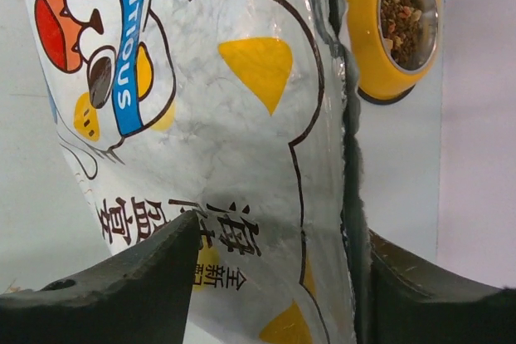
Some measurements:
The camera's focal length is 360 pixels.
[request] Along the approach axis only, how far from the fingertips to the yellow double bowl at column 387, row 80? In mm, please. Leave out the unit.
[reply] 316
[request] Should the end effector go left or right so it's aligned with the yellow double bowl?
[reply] right
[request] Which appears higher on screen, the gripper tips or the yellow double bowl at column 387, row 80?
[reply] the yellow double bowl at column 387, row 80
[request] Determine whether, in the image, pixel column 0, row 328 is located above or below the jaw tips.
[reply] below
